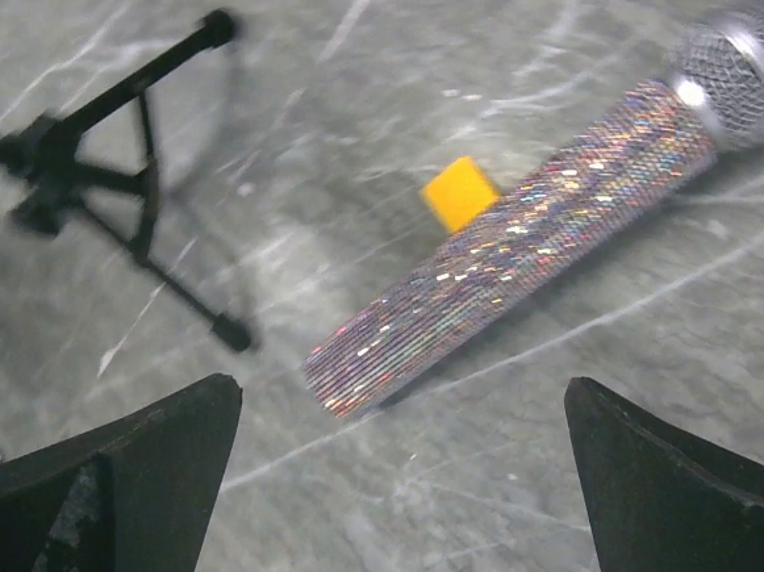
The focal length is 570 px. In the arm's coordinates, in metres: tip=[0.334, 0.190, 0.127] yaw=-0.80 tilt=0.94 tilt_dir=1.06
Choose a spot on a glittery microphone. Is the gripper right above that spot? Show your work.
Glittery microphone: pixel (737, 91)
Spot straight below the gripper: (503, 357)
Error right in the image ≈ 0.089 m
Error up in the image ≈ 0.092 m
Image right, in the arm's axes = (cos(yaw), sin(yaw)) = (cos(-0.80), sin(-0.80)) = (0.697, -0.717)
Image up, in the arm's axes = (-sin(yaw), cos(yaw)) = (0.717, 0.697)
Move = error right × image right + error up × image up = 0.089 × (0.697, -0.717) + 0.092 × (0.717, 0.697) = (0.128, 0.000) m
Goal = tip + move = (0.334, 0.190) + (0.128, 0.000) = (0.462, 0.190) m
Length of the move = √(0.128² + 0.000²) = 0.128 m
Lined up (within 0.02 m)? 0.128 ≥ 0.02, so no
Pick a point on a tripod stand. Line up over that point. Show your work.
Tripod stand: pixel (36, 151)
Spot straight below the gripper: (503, 357)
Error right in the image ≈ -0.182 m
Error up in the image ≈ 0.089 m
Image right, in the arm's axes = (cos(yaw), sin(yaw)) = (cos(-0.80), sin(-0.80)) = (0.697, -0.717)
Image up, in the arm's axes = (-sin(yaw), cos(yaw)) = (0.717, 0.697)
Move = error right × image right + error up × image up = -0.182 × (0.697, -0.717) + 0.089 × (0.717, 0.697) = (-0.063, 0.193) m
Goal = tip + move = (0.334, 0.190) + (-0.063, 0.193) = (0.271, 0.383) m
Length of the move = √((-0.063)² + 0.193²) = 0.203 m
Lined up before the move (within 0.02 m)? 0.203 ≥ 0.02, so no
